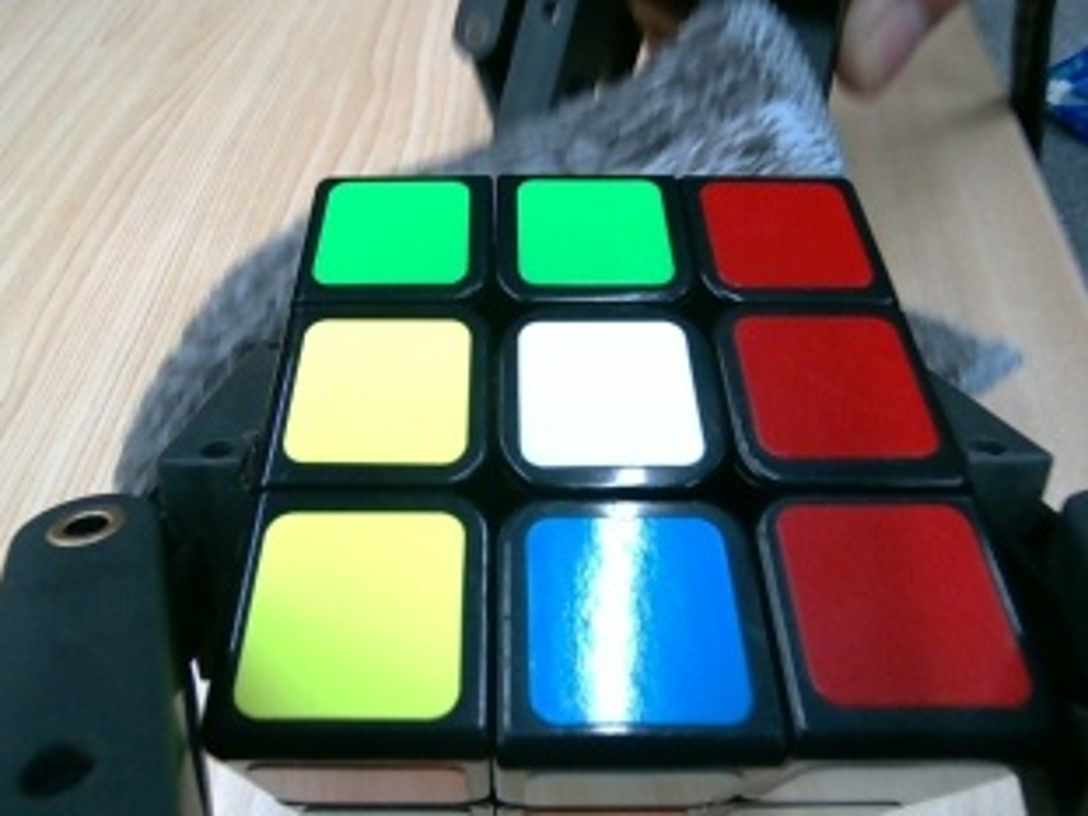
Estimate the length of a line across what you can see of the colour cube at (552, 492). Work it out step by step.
Real span ~ 6.5 cm
Endpoints: (264, 492), (967, 492)
Span in the image = 967 - 264 = 703 px
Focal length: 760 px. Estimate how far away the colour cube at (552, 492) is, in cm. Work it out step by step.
Distance = focal length * real span / span in the image = 760 * 6.5 / 703 = 7.0 cm
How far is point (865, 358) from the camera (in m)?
0.08
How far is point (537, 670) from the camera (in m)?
0.06
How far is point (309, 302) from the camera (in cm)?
8.3
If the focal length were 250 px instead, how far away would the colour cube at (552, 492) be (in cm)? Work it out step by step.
Distance = focal length * real span / span in the image = 250 * 6.5 / 703 = 2.3 cm
